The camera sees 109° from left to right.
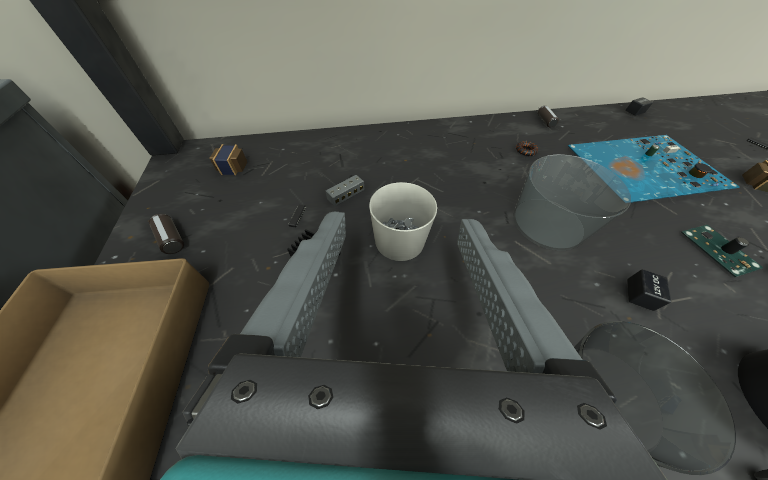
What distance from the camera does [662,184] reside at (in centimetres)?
29.4

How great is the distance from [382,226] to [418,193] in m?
0.05

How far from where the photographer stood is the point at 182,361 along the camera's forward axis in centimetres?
17.8

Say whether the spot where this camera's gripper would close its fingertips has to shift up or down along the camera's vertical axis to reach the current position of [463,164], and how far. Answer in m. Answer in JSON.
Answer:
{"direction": "up", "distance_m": 0.079}

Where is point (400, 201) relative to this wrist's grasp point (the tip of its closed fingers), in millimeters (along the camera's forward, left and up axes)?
(73, -4, 26)

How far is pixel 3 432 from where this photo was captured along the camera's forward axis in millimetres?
157

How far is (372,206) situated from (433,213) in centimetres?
4.8

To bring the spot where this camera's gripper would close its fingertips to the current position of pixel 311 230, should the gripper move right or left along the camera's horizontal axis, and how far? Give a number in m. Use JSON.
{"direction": "left", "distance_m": 0.078}

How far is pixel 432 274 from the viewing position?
226 millimetres

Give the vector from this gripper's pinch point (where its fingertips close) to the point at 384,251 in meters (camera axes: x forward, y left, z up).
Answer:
(0.062, 0.011, -0.017)

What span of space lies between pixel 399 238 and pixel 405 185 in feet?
0.17

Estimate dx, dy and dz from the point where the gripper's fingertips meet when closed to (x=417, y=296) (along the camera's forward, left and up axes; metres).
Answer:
(0.047, -0.015, -0.051)

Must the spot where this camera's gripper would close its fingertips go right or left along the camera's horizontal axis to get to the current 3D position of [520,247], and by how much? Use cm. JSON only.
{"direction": "right", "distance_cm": 11.1}

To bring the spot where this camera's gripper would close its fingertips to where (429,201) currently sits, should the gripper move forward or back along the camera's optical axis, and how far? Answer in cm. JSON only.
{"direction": "forward", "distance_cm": 5.4}

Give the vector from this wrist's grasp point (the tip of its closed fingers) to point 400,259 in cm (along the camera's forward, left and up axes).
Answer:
(6.4, -0.3, -2.4)

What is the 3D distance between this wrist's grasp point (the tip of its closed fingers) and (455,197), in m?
0.14

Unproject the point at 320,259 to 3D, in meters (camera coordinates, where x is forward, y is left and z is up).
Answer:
(0.117, 0.027, -0.008)

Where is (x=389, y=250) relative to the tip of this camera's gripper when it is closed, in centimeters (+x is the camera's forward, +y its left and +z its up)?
(5.5, 0.6, -1.6)

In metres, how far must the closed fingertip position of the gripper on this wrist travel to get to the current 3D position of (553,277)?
0.15

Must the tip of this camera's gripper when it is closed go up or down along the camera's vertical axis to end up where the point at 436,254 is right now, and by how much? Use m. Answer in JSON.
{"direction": "down", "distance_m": 0.020}
